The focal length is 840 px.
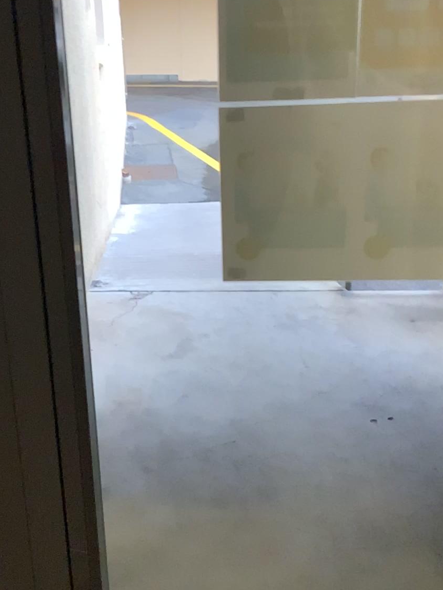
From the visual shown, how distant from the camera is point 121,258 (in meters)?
3.84

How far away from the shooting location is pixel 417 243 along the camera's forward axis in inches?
55.1

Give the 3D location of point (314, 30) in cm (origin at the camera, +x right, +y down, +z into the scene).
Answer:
(14, -40, 128)

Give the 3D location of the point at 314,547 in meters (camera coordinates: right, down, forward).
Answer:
(0.25, 0.69, 2.32)

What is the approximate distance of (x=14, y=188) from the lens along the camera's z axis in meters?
1.32

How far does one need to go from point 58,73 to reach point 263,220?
1.34 ft

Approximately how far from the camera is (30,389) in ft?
4.77

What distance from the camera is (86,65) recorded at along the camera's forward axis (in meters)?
3.59

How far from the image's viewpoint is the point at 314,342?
3.46 m

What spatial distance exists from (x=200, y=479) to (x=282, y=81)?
63.5 inches

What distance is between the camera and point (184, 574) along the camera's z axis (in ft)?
7.28

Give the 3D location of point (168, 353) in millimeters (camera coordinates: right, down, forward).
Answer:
(-215, 238, 3392)

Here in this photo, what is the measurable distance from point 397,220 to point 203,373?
1950mm

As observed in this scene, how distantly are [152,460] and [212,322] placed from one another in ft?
3.41

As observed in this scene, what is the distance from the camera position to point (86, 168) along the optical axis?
3.45 m

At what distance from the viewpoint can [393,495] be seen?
254 centimetres
